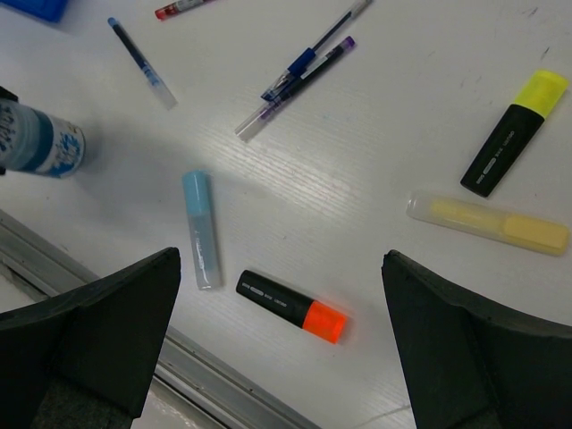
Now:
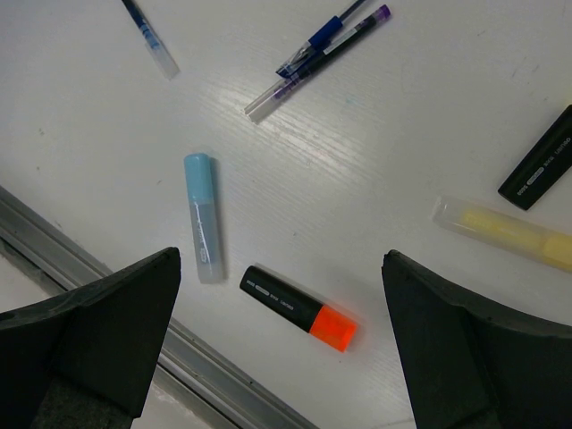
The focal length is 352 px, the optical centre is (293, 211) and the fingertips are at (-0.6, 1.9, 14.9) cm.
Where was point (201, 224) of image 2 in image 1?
[199, 234]
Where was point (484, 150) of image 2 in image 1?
[445, 149]
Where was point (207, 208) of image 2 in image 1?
[204, 219]
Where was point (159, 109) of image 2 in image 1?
[159, 136]
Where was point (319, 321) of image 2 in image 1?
[311, 316]
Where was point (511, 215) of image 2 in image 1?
[473, 202]
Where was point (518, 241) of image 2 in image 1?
[481, 224]
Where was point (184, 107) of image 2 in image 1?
[181, 133]
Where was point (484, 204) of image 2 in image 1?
[449, 194]
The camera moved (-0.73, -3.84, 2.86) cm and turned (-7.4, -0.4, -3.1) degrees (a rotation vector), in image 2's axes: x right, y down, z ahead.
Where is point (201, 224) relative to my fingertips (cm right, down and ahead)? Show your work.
In image 1: (199, 234)
Lens distortion: small
Corrected for the turn = (199, 234) rotated by (7.4, 0.4, 3.1) degrees = (202, 183)
Disparity in y = 183 - 224 = -41 px
Pixels from centre = 183 - 211 = -28 px
Depth = (focal length * move down - pixels from centre * move ahead) / disparity = (352 * (-3.84) - (-28) * 2.86) / (-41) = (-1351.68 - (-80.08)) / (-41) = -1271.6 / (-41) = 31.0 cm
Right of the camera = (x - centre x) * depth / focal length = (201 - 293) * 31.0 / 352 = -8.1 cm
Down from the camera = (y - centre y) * depth / focal length = (224 - 211) * 31.0 / 352 = 1.1 cm
Offset = (right, down, depth) - fingertips = (-8.1, 1.1, 31.0) - (-0.6, 1.9, 14.9) = (-7.5, -0.8, 16.1) cm
If I closed now, would that point be between the fingertips? no
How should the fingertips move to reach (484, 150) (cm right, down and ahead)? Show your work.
In image 1: (445, 149)
Lens distortion: small
Corrected for the turn = (445, 149) rotated by (7.4, 0.4, 3.1) degrees = (457, 109)
Disparity in y = 109 - 150 = -41 px
Pixels from centre = 109 - 211 = -102 px
Depth = (focal length * move down - pixels from centre * move ahead) / disparity = (352 * (-3.84) - (-102) * 2.86) / (-41) = (-1351.68 - (-291.72)) / (-41) = -1059.96 / (-41) = 25.9 cm
Right of the camera ~ 14.2 cm
Down from the camera ~ -4.6 cm
Offset = (right, down, depth) - fingertips = (14.2, -4.6, 25.9) - (-0.6, 1.9, 14.9) = (14.8, -6.5, 11.0) cm
If I closed now, would that point be between the fingertips? no
